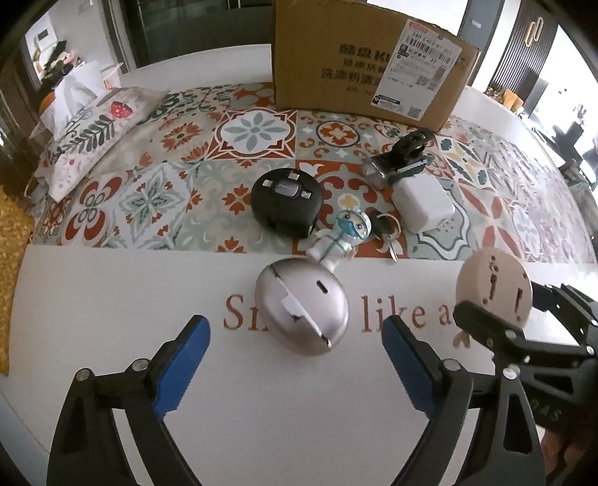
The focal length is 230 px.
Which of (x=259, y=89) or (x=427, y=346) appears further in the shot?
(x=259, y=89)

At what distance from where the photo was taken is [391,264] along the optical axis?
16.9cm

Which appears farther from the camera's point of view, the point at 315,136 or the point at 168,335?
the point at 315,136

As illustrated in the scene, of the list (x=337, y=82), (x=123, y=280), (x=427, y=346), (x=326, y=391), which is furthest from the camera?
(x=337, y=82)

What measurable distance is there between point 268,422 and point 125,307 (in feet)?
0.46

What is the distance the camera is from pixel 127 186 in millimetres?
195

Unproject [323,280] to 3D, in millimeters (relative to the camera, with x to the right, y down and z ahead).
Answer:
(14, 22, 133)

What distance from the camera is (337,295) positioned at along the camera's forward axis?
0.13 m

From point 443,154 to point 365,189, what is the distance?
149mm

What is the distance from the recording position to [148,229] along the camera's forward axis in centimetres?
17.4

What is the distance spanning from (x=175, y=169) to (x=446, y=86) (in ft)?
1.07

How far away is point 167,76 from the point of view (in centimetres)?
34.5

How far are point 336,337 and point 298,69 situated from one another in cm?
25.7

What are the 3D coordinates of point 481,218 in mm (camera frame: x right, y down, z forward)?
(203, -30, 200)

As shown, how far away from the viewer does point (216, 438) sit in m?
0.11

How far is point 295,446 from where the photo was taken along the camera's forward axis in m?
0.11

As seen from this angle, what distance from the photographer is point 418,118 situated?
0.25 m
